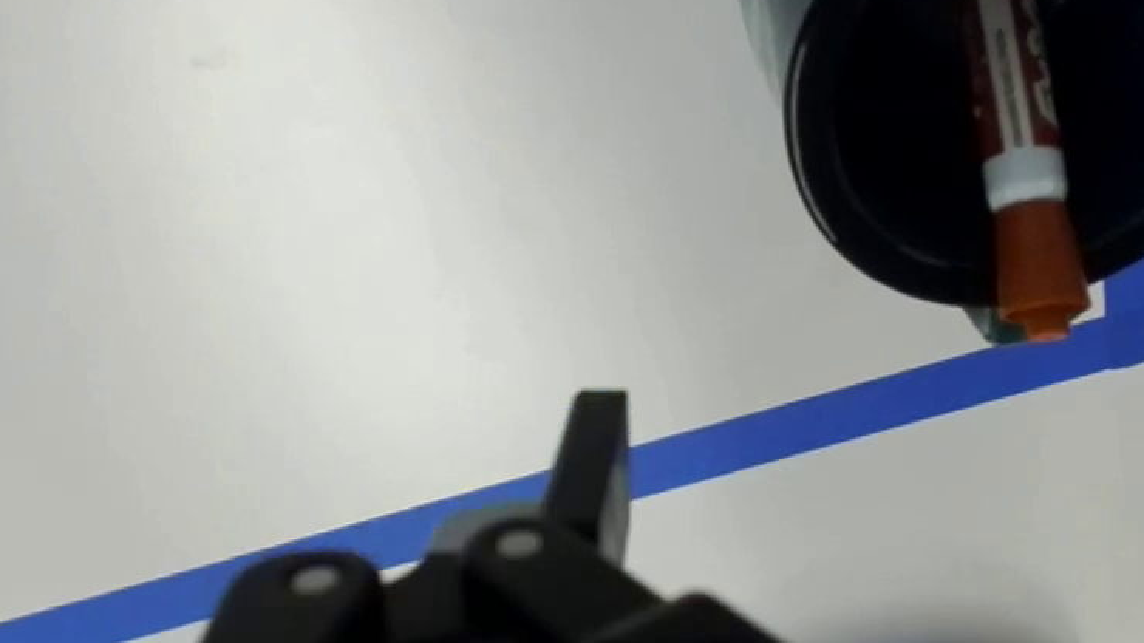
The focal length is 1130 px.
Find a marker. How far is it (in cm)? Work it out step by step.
Pixel: (1022, 98)
Edge pixels: (977, 123), (1054, 115)
Apparent span = √((1054 - 977)² + (123 - 115)²) = 77 px
True span ≈ 1.6 cm
Distance from the camera = focal length · true span / apparent span = 1130 · 1.6 / 77 = 23.5 cm
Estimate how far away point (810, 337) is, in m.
0.369
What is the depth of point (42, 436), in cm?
34.7
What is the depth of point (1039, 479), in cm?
41.7
